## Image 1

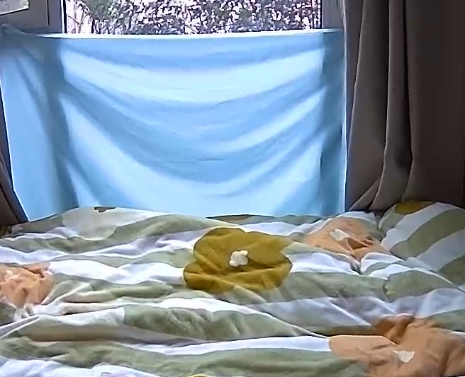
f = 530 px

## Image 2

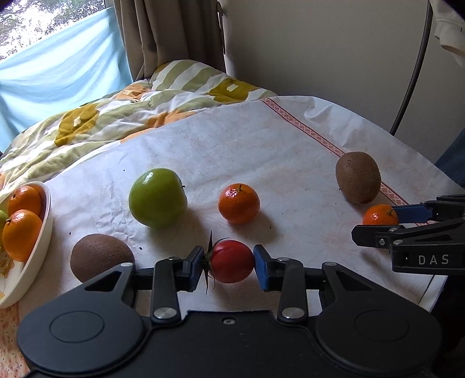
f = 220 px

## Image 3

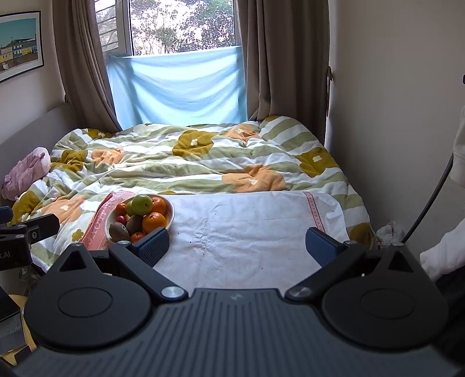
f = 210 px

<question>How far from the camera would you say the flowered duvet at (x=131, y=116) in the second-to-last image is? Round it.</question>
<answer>0.7 m.</answer>
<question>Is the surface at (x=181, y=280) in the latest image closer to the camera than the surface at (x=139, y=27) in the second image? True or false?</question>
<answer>True.</answer>
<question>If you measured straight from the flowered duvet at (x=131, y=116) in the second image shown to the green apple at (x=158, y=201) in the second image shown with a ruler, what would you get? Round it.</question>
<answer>0.7 m.</answer>
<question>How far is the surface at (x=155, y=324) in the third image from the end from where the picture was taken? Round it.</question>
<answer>1.0 m.</answer>
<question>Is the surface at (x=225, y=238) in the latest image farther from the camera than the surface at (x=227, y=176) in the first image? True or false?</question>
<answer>False.</answer>
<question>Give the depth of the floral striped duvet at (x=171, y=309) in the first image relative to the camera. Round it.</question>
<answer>1.1 m.</answer>
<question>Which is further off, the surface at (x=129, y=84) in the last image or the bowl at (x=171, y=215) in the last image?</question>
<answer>The surface at (x=129, y=84) in the last image.</answer>
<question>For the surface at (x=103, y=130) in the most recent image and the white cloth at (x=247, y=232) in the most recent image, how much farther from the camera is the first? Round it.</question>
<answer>1.1 m.</answer>
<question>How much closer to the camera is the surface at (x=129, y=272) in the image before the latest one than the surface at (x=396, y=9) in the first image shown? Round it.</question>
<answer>1.3 m.</answer>
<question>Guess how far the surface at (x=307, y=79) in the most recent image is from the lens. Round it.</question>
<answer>1.4 m.</answer>
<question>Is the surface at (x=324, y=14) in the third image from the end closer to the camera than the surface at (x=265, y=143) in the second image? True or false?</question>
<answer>False.</answer>
